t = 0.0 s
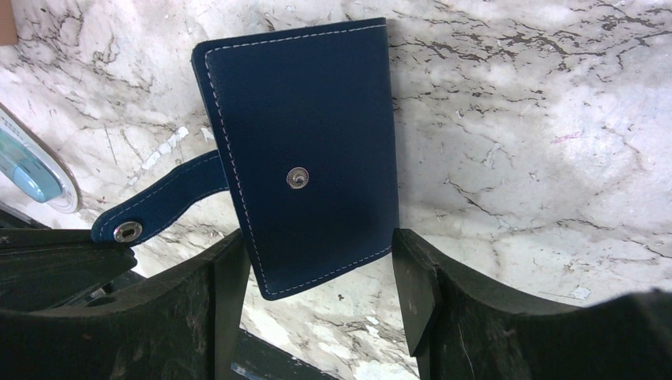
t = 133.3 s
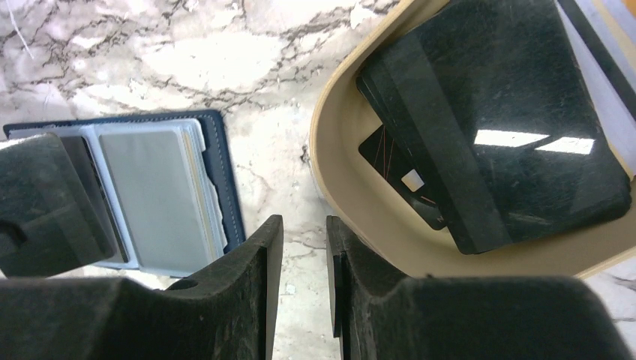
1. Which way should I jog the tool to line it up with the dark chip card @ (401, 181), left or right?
Right.
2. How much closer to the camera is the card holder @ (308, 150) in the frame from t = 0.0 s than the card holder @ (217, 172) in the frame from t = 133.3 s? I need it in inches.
1.7 inches.
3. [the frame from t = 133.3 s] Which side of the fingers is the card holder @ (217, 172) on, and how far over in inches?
Left: 1.9 inches.
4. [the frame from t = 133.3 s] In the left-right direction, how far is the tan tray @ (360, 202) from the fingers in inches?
Right: 0.9 inches.
